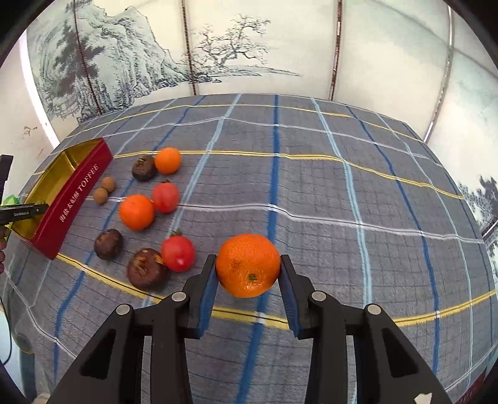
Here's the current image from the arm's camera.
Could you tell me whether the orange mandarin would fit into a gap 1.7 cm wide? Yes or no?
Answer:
no
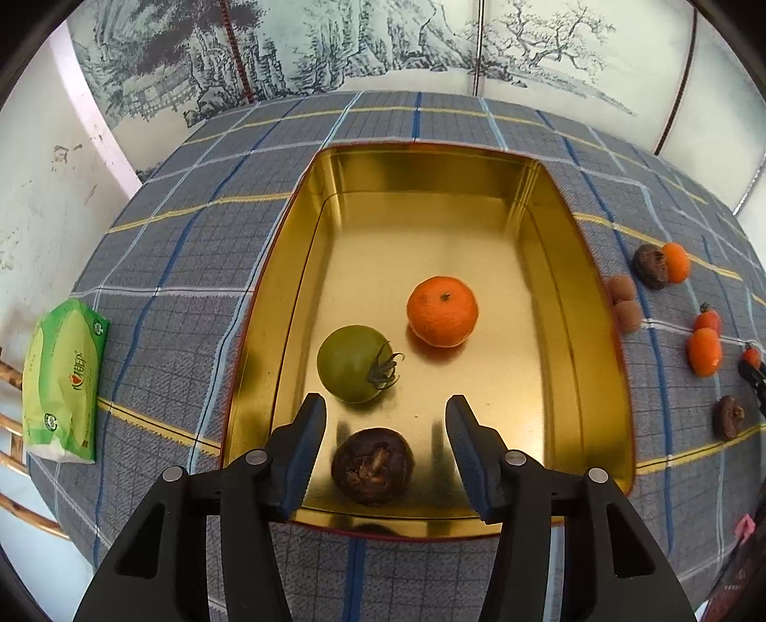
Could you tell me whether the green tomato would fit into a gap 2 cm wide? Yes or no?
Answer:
no
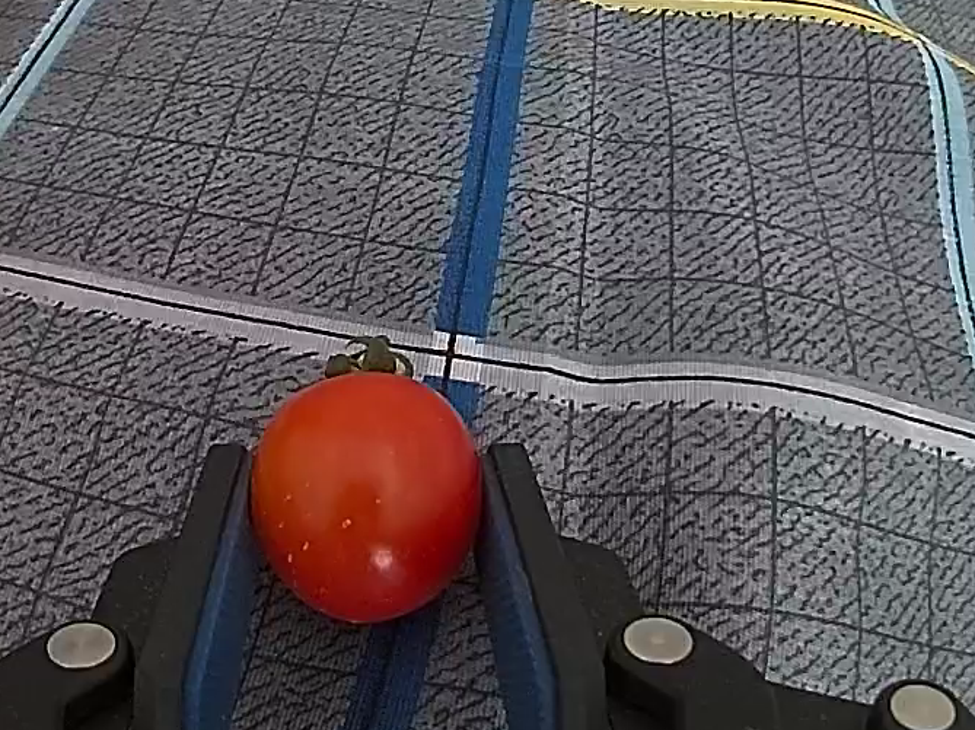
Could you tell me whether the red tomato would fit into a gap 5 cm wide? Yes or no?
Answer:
yes
